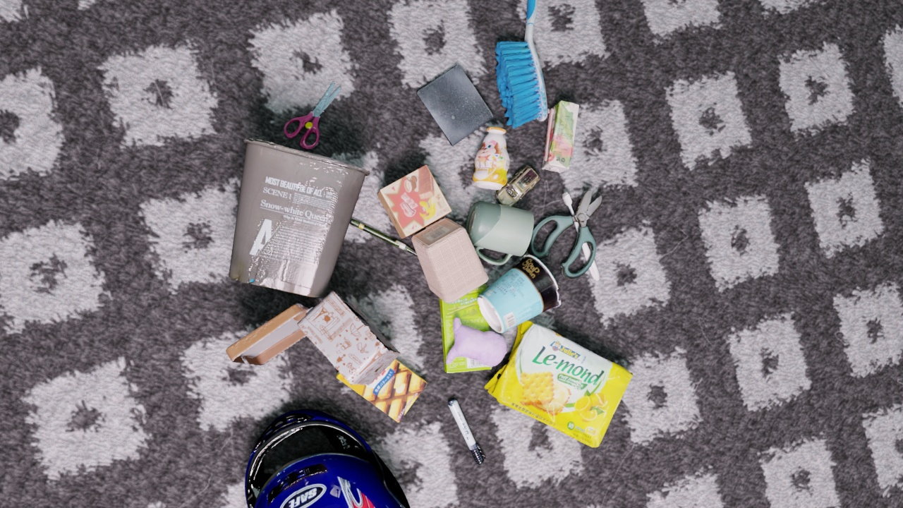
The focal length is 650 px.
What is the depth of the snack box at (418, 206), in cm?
113.8
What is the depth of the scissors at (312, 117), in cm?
114.3
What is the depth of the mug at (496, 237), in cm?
116.7
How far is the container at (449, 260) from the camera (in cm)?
112.0
